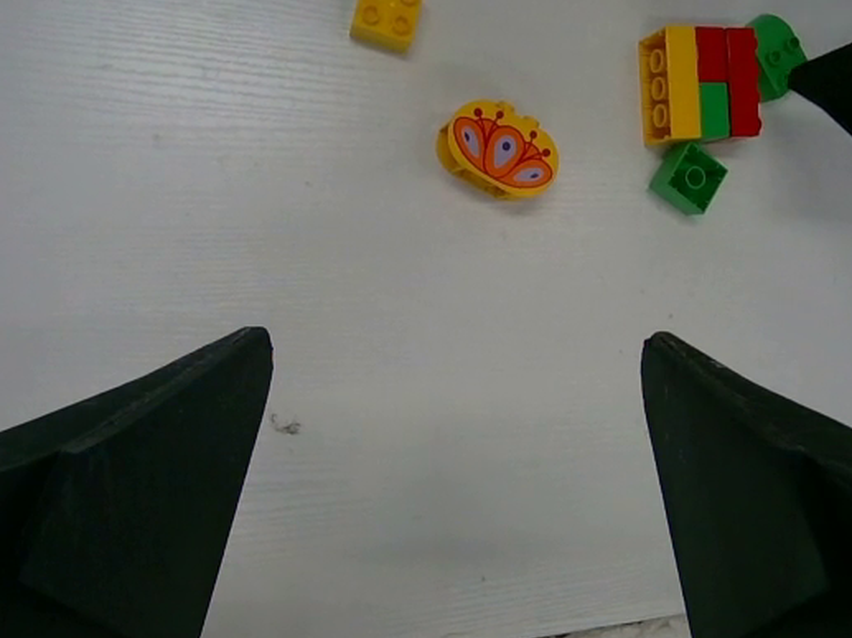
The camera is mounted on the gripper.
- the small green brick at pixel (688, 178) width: 3.7 centimetres.
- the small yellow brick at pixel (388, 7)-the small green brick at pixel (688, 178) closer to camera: The small yellow brick.
